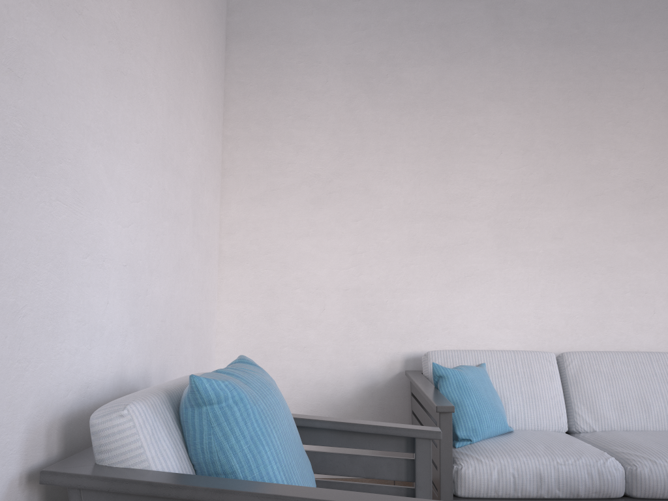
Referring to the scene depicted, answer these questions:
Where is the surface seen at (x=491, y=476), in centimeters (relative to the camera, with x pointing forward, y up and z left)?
(219, -85, -60)

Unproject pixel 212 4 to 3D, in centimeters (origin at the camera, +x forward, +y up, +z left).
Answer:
(281, 120, 59)

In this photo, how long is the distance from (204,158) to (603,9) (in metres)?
2.40

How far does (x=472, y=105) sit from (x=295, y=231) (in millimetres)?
1205

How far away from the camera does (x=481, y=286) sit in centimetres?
309

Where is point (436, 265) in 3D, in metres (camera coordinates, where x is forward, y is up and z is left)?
(3.10, -0.08, -0.55)

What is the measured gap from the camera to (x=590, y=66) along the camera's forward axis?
10.6ft

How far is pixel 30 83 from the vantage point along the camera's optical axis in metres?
1.08

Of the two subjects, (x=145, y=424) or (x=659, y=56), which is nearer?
(x=145, y=424)

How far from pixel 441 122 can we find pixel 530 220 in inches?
28.5

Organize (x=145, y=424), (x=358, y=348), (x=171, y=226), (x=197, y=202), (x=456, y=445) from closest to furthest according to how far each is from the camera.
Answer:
(x=145, y=424), (x=171, y=226), (x=456, y=445), (x=197, y=202), (x=358, y=348)

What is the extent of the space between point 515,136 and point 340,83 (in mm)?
1001

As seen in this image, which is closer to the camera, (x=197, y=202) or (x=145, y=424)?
(x=145, y=424)

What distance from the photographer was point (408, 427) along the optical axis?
1.73 m

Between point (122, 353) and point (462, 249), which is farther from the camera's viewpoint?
point (462, 249)

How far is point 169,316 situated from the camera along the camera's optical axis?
2101 mm

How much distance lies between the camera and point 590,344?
10.1 feet

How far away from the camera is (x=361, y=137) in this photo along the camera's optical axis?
3.16 meters

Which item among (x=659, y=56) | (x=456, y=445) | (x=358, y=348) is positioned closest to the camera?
(x=456, y=445)

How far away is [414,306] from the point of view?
10.1 feet

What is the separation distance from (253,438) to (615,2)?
325cm

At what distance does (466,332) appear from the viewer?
306cm

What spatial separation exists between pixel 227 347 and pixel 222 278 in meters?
0.36
